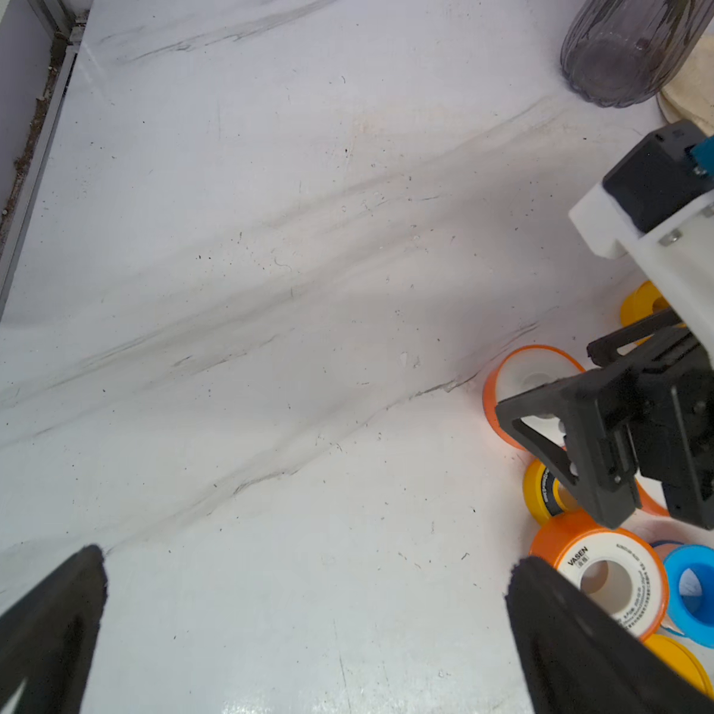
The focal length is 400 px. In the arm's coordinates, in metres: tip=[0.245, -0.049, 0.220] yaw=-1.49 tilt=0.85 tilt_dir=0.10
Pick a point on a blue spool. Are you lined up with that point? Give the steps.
Blue spool: at (712, 618)
Spot straight below the gripper: (330, 542)
Error right in the image ≈ 0.238 m
Error up in the image ≈ -0.041 m
Image right, in the arm's axes = (cos(yaw), sin(yaw)) = (cos(-1.49), sin(-1.49)) = (0.081, -0.997)
Image up, in the arm's axes = (-sin(yaw), cos(yaw)) = (0.997, 0.081)
Move = error right × image right + error up × image up = 0.238 × (0.081, -0.997) + (-0.041) × (0.997, 0.081) = (-0.022, -0.241) m
Target = tip + move = (0.245, -0.049) + (-0.022, -0.241) = (0.223, -0.290) m
Distance to move = √((-0.022)² + (-0.241)²) = 0.242 m
Lined up (within 0.02 m)? 0.242 ≥ 0.02, so no
